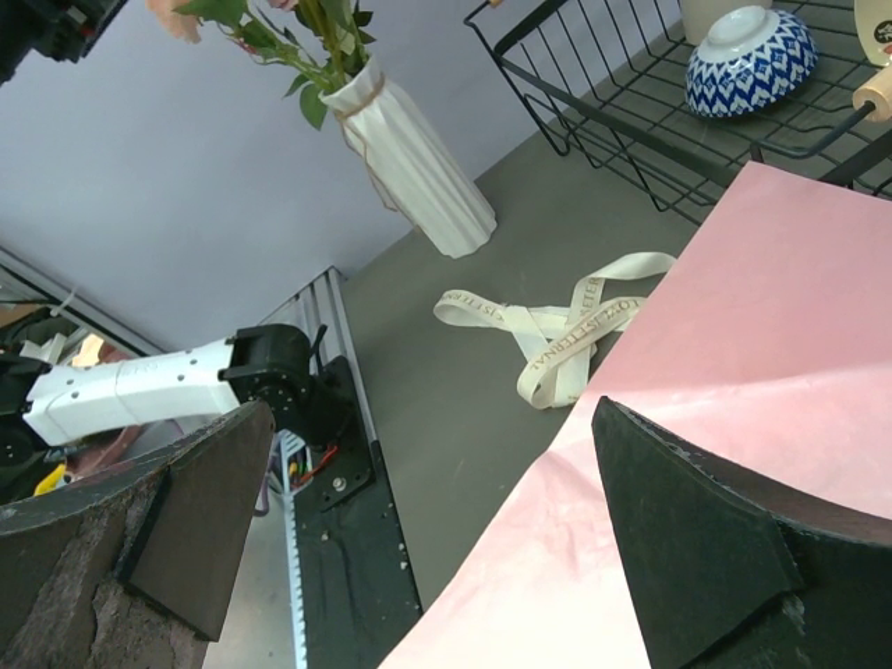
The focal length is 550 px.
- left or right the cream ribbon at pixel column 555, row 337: right
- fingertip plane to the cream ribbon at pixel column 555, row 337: 9.8 inches
